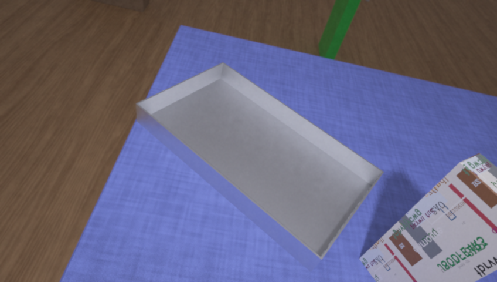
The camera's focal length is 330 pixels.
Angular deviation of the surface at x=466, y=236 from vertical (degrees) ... 0
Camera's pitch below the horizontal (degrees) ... 45
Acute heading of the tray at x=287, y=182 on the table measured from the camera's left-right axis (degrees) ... 40
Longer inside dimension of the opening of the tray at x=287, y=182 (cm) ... 25.6
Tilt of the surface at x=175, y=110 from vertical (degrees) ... 90
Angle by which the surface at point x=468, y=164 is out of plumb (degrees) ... 89
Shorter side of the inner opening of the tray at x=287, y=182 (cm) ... 14.5
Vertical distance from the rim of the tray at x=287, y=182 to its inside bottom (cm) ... 2.7
